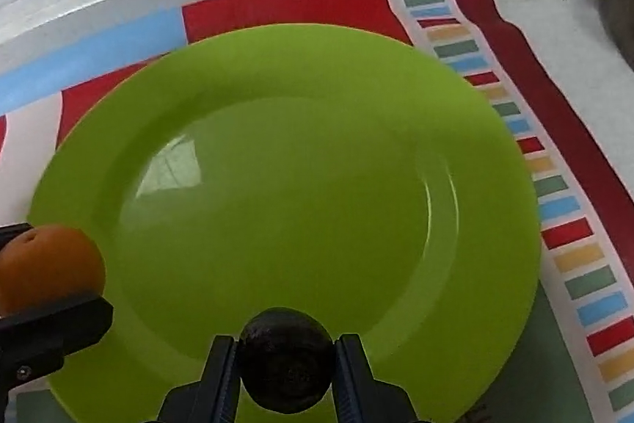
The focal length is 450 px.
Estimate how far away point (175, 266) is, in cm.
18.2
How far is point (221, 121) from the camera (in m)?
0.22
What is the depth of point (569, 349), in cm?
14.5
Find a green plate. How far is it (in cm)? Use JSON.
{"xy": [329, 174], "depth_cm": 19.4}
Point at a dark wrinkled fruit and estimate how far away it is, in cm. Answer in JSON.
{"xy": [285, 349], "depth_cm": 10.6}
